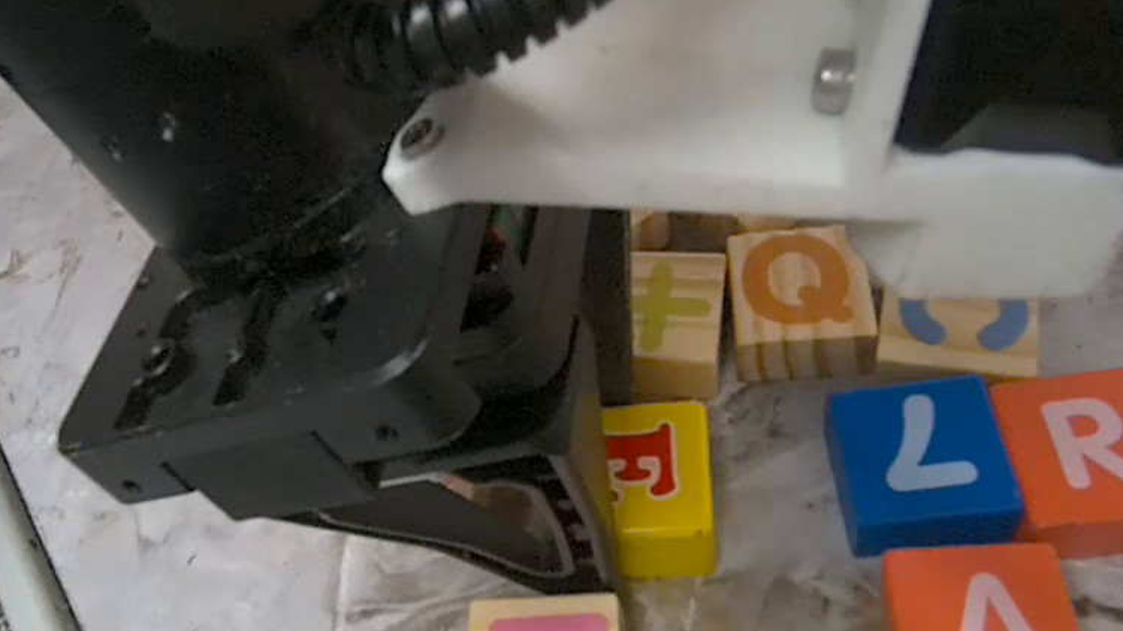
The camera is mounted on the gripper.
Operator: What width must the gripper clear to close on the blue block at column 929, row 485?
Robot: I'd put it at 0.032 m.
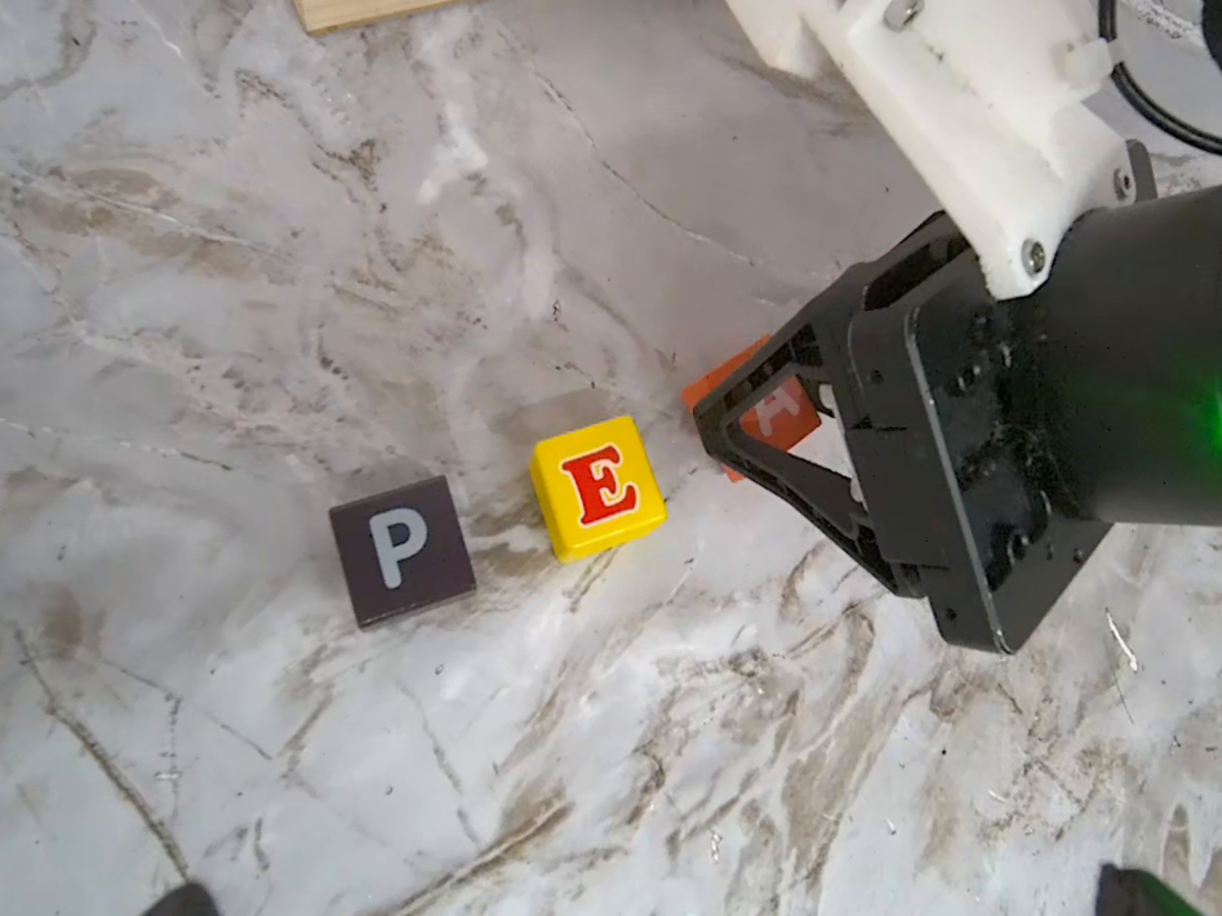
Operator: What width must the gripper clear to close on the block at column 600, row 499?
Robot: I'd put it at 0.031 m.
